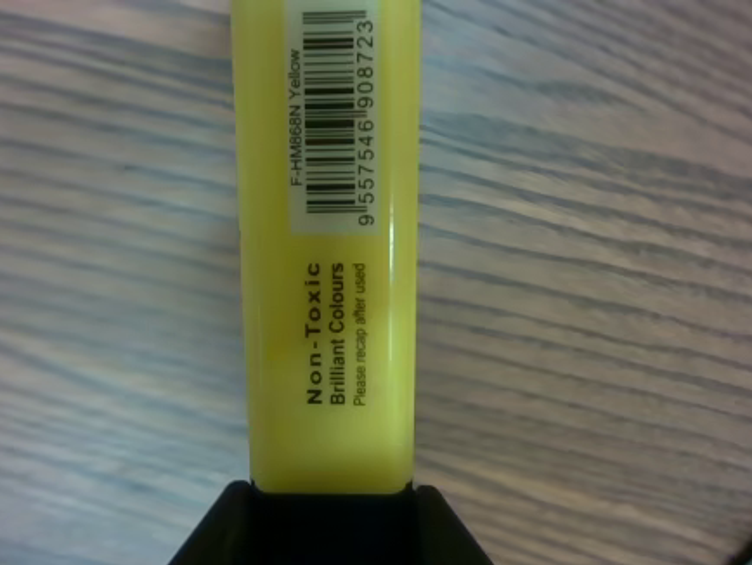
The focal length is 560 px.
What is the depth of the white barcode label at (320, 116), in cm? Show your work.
Real size ≈ 1.1 cm
Endpoints: (288, 116), (376, 116)
Apparent size = 376 - 288 = 88 px
Depth = focal length * real size / apparent size = 560 * 1.1 / 88 = 7.0 cm
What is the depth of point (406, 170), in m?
0.075
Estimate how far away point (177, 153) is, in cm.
15.1
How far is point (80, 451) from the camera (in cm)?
17.5
